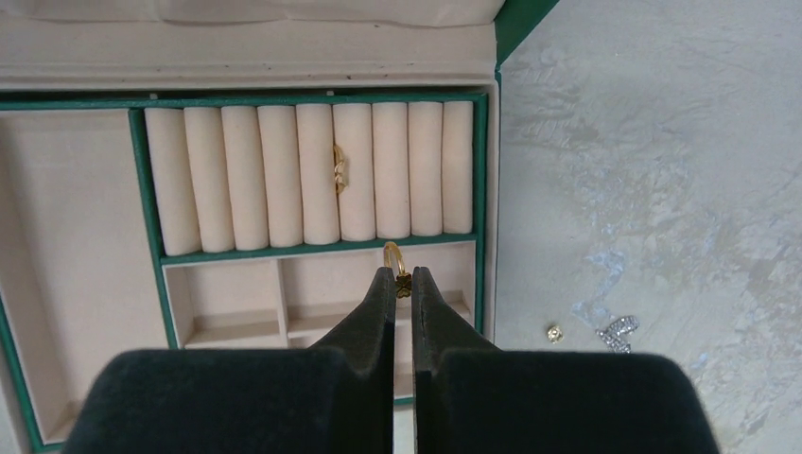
the rolls at (x=284, y=175) real width = 15mm
the table at (x=662, y=142) range from camera = 269mm
camera range to the rolls at (x=284, y=175) = 179mm
approx. length of the rolls at (x=284, y=175) = 61mm
